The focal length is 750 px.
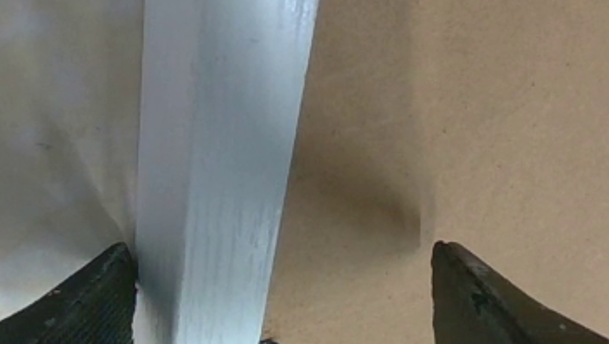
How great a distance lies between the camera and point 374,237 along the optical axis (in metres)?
0.157

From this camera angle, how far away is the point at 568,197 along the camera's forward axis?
0.598 ft

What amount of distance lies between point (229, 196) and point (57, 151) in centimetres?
3.2

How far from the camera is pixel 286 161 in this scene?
0.126 m

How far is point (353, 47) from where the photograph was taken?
0.418 ft

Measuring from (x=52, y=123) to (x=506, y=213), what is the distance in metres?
0.103

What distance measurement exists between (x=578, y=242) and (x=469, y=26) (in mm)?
86

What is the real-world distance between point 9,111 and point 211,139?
0.115 feet

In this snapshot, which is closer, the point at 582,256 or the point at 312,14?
the point at 312,14

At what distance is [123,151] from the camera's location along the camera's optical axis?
13.5 centimetres

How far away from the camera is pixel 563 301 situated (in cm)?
21.3

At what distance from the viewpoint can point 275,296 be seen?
154mm

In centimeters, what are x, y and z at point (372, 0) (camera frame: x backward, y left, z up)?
(-12.4, -1.1, 2.8)

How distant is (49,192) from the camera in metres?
0.133

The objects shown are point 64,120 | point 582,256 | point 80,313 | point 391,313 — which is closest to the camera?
point 80,313

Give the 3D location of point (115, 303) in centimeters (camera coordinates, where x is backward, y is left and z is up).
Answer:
(-12.6, 3.2, -2.2)

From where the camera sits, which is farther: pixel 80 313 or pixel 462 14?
pixel 462 14

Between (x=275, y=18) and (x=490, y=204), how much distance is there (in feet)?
0.269

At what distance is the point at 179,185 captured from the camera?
12.1cm

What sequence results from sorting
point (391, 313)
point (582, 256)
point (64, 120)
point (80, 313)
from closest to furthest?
point (80, 313)
point (64, 120)
point (391, 313)
point (582, 256)

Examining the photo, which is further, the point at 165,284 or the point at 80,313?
the point at 165,284

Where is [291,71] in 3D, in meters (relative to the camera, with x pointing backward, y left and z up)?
(-0.116, 0.002, 0.016)

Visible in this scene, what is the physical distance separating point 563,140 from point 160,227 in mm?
92
